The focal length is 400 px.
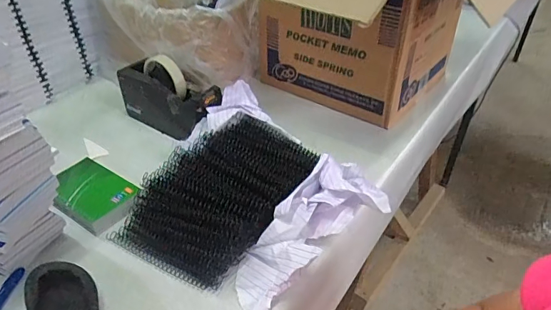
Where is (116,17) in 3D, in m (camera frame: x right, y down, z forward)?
(-0.281, -0.243, 0.717)

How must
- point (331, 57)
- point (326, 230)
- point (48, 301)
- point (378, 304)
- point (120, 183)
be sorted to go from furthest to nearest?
point (378, 304) > point (331, 57) > point (120, 183) > point (326, 230) > point (48, 301)

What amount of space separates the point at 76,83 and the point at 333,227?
0.605m

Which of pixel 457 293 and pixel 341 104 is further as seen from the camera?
pixel 457 293

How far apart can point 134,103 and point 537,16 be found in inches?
83.78

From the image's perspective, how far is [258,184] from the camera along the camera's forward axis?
1.708 ft

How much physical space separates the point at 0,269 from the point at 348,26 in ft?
1.879

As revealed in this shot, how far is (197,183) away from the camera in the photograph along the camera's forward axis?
1.694ft

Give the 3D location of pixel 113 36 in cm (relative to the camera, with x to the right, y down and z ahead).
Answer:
(-30.4, -22.3, 75.9)

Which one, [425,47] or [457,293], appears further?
[457,293]

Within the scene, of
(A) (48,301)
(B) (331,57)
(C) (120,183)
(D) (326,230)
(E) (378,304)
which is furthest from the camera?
(E) (378,304)

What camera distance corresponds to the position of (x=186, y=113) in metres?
0.638

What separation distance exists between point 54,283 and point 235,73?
1.643 feet

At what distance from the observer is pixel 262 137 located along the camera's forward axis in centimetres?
59.5

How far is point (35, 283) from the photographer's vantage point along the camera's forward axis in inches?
16.46

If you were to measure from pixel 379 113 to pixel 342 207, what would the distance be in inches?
9.77

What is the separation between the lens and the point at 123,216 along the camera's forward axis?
1.715 ft

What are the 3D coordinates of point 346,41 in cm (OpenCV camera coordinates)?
(11.7, -18.6, 66.5)

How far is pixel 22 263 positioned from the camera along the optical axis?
476 millimetres

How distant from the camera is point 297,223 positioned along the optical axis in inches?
19.10

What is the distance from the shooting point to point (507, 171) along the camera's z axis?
5.514ft

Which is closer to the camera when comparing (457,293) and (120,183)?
(120,183)

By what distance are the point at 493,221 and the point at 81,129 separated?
147.2 centimetres
